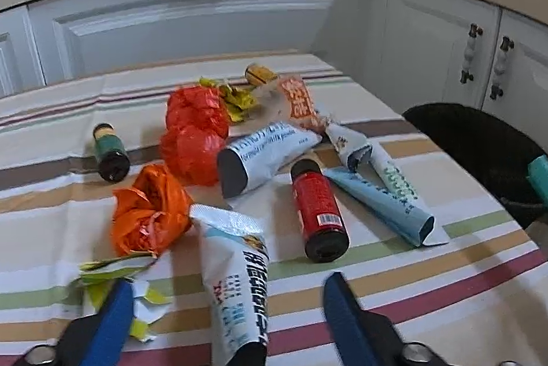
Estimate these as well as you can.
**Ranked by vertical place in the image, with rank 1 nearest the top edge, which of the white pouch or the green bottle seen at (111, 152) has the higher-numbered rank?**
the white pouch

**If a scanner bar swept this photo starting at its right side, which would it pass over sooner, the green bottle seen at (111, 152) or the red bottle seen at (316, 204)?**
the red bottle

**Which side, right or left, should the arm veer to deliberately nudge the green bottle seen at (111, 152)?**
left

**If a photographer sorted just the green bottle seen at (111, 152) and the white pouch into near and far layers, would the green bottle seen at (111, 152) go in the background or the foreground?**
the background

